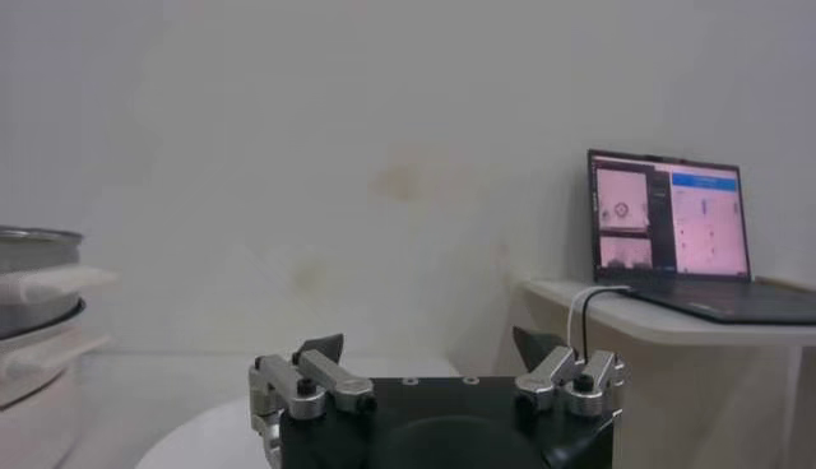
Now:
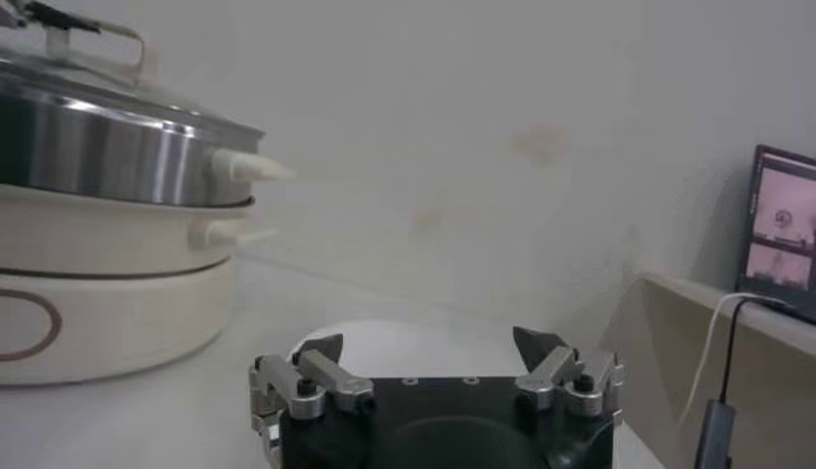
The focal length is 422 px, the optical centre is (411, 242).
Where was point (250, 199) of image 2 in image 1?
[79, 306]
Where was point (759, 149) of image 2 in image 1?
[590, 153]
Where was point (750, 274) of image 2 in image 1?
[604, 264]
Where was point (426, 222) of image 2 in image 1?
[306, 277]
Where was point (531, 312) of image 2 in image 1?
[427, 342]
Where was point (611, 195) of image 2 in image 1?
[475, 217]
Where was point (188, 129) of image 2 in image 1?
out of view
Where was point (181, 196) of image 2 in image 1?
out of view
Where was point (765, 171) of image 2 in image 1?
[599, 171]
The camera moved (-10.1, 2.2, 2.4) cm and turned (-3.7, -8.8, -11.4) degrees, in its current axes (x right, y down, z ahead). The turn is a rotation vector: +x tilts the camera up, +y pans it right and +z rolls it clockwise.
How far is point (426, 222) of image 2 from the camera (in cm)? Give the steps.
In image 1: (306, 277)
Lens distortion: small
With the camera's turn undone = (306, 277) rotated by (3.7, 8.8, 11.4) degrees = (371, 235)
Disparity in x = 371 - 426 = -55 px
Pixels from centre = 371 - 411 = -40 px
Depth = (focal length * move right - pixels from centre * move ahead) / disparity = (422 * (-10.1) - (-40) * 2.4) / (-55) = (-4262.2 - (-96)) / (-55) = -4166.2 / (-55) = 75.7 cm
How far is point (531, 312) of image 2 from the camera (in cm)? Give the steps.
In image 1: (427, 342)
Lens distortion: small
With the camera's turn undone = (427, 342) rotated by (3.7, 8.8, 11.4) degrees = (474, 323)
Disparity in x = 474 - 531 = -57 px
Pixels from centre = 474 - 411 = 63 px
Depth = (focal length * move right - pixels from centre * move ahead) / disparity = (422 * (-10.1) - 63 * 2.4) / (-57) = (-4262.2 - 151.2) / (-57) = -4413.4 / (-57) = 77.4 cm
